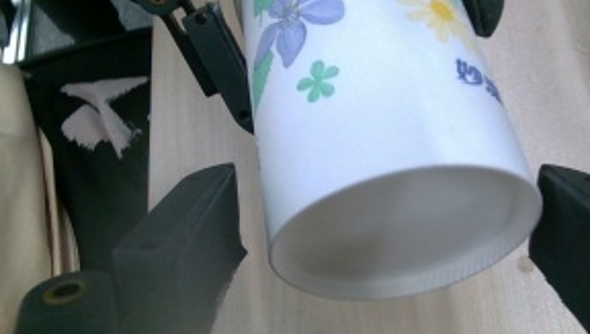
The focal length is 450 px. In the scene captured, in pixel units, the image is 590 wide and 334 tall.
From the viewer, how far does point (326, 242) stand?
8.6 cm

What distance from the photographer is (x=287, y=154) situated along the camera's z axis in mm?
82

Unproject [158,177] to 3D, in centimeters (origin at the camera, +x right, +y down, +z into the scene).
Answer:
(-5.9, 0.4, 20.4)

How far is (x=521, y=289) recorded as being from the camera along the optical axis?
0.15 m

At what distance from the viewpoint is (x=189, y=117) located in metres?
0.21

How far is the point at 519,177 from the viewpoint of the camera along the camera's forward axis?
0.224ft

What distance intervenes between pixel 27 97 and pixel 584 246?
34.2 centimetres

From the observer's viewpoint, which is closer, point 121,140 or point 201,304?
point 201,304

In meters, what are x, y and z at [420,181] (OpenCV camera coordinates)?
(0.021, 0.002, 0.073)

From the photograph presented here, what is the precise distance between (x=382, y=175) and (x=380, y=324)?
0.368 feet

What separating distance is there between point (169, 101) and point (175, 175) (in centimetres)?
3.7

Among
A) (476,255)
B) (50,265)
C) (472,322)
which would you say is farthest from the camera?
(50,265)

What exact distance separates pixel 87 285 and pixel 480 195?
61 millimetres

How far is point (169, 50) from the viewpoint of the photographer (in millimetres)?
224

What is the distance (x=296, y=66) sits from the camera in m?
0.09

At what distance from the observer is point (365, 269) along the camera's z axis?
0.10m

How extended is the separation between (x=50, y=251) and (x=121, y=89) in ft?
0.43

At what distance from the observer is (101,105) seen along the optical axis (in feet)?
1.10

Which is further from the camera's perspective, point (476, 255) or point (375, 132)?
point (476, 255)

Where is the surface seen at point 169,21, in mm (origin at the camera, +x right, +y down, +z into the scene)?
(-32, -38, 119)

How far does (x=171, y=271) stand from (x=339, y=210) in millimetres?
29

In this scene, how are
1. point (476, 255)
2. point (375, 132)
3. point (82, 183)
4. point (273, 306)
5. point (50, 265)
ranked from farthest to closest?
point (82, 183) > point (50, 265) > point (273, 306) > point (476, 255) > point (375, 132)

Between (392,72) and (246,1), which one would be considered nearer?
(392,72)
